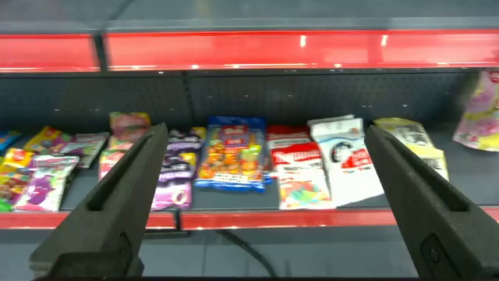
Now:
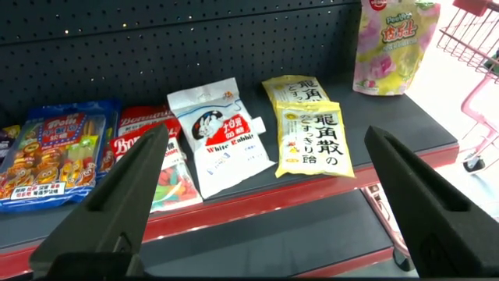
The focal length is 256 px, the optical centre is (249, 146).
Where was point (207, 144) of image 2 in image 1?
[342, 167]
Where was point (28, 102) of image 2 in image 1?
[210, 112]
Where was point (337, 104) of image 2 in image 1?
[441, 151]
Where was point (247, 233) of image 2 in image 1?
[328, 236]
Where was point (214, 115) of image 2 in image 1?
[346, 145]
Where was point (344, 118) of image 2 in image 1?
[447, 165]
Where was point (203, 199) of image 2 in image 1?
[337, 206]
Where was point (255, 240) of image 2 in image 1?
[334, 243]
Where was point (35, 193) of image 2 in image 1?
[230, 180]
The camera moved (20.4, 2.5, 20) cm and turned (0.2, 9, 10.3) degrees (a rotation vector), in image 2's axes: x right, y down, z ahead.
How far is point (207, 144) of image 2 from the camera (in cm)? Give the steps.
In image 1: (342, 167)
Lens distortion: small
Without the rotation = (342, 167) rotated by (-0.2, -9, -10.3) degrees = (301, 154)
Parallax in x = 301 - 207 = 94 px
Pixels from centre = 301 - 249 = 52 px
Depth = (focal length · move right - pixels from centre · move ahead) / parallax = (256 · 20.4 - 52 · 20) / 94 = (5222.4 - 1040) / 94 = 4182.4 / 94 = 44.5 cm
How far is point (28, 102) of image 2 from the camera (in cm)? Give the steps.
In image 1: (210, 112)
Lens distortion: small
Without the rotation = (210, 112) rotated by (-0.2, -9, -10.3) degrees = (162, 123)
Parallax in x = 162 - 28 = 134 px
Pixels from centre = 162 - 249 = -87 px
Depth = (focal length · move right - pixels from centre · move ahead) / parallax = (256 · 20.4 - (-87) · 20) / 134 = (5222.4 - (-1740)) / 134 = 6962.4 / 134 = 52.0 cm
